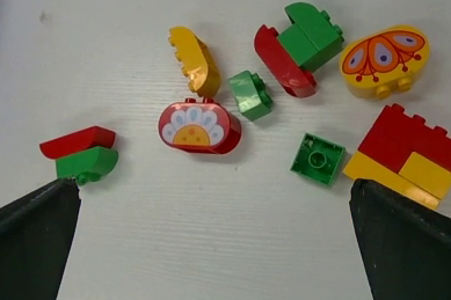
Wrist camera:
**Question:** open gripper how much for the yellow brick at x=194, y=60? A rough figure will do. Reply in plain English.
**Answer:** roughly 0.03 meters

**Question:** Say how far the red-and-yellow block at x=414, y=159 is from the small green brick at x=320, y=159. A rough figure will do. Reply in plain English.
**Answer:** 0.07 meters

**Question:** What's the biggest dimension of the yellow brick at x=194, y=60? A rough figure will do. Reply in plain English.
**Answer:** I'd guess 0.07 meters.

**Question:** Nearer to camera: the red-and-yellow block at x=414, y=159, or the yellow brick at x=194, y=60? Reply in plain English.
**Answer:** Should be the red-and-yellow block.

